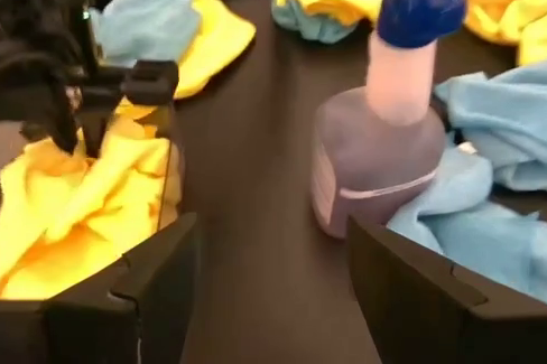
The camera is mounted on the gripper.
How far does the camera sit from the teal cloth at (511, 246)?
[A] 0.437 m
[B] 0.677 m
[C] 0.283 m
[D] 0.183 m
C

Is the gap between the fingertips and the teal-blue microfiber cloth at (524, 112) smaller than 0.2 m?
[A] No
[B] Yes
A

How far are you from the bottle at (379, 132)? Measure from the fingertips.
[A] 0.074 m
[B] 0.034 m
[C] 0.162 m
C

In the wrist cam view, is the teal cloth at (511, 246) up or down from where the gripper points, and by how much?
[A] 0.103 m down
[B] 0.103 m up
A

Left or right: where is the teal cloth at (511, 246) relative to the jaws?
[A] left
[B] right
B

